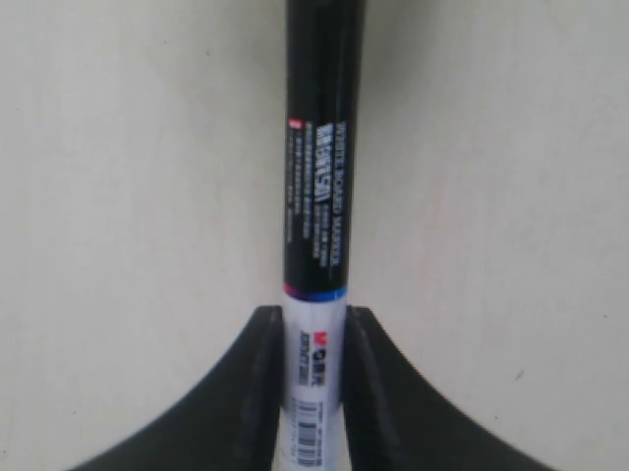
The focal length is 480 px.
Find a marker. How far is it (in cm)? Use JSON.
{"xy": [324, 28], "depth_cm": 8.3}
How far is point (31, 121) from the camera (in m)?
0.138
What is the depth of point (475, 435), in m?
0.068
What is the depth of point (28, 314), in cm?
15.7
